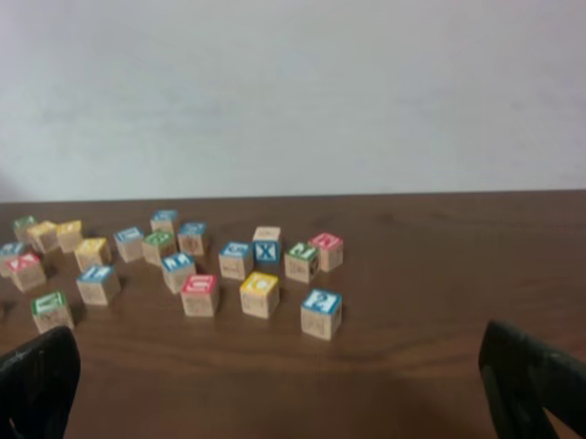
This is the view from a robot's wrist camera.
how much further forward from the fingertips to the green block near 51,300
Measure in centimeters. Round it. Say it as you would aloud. twenty-four centimetres
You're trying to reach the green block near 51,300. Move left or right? left
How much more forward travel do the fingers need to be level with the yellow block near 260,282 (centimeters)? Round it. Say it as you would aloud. twenty-six centimetres
